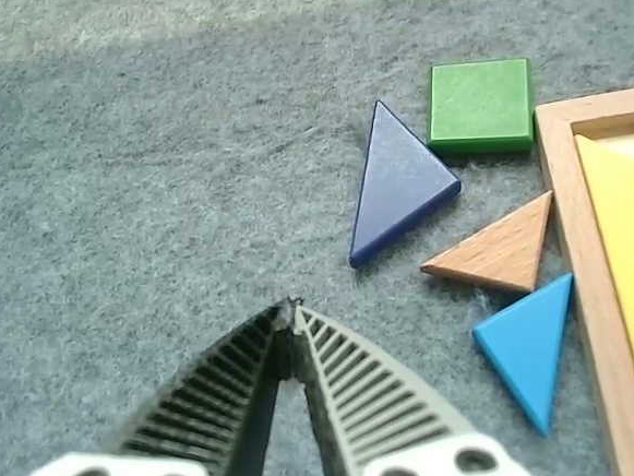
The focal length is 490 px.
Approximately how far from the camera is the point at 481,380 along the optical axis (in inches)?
5.81

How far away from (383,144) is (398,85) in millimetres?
34

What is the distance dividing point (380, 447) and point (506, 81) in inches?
5.49

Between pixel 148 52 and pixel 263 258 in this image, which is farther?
pixel 148 52

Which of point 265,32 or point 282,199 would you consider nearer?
point 282,199

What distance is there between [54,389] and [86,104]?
132 mm

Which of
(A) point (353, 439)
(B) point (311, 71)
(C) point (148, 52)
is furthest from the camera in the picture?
(C) point (148, 52)

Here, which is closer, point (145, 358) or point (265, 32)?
point (145, 358)

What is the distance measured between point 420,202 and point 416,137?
0.026m

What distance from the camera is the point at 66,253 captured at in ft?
0.684

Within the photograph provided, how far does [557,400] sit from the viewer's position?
140 millimetres

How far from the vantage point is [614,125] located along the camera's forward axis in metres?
0.160

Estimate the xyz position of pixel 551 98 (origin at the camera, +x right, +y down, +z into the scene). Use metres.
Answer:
(0.083, -0.049, 0.176)

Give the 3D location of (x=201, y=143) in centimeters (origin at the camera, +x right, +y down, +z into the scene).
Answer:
(-4.9, -4.0, 21.1)

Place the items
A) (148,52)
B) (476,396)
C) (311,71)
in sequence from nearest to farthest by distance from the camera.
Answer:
1. (476,396)
2. (311,71)
3. (148,52)

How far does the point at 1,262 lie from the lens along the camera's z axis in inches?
8.53

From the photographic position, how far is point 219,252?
188mm

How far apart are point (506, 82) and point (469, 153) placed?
0.089 feet

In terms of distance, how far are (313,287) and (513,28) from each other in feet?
0.412

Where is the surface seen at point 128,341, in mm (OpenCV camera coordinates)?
(-71, 39, 185)

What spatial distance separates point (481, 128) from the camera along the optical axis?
0.168m

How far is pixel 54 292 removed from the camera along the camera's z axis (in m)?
0.203

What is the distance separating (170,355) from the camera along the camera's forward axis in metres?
0.178
